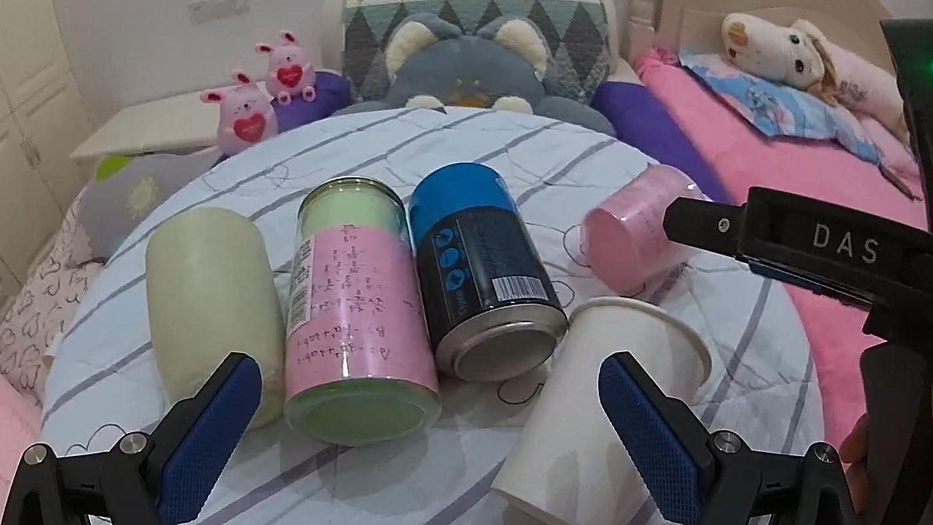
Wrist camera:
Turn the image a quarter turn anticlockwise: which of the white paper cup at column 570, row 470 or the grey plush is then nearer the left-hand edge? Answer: the grey plush
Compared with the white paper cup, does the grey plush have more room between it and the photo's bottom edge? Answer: yes
